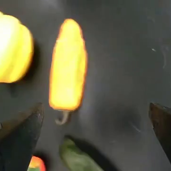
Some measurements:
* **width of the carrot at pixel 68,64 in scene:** 5cm
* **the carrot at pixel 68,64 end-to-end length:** 14cm
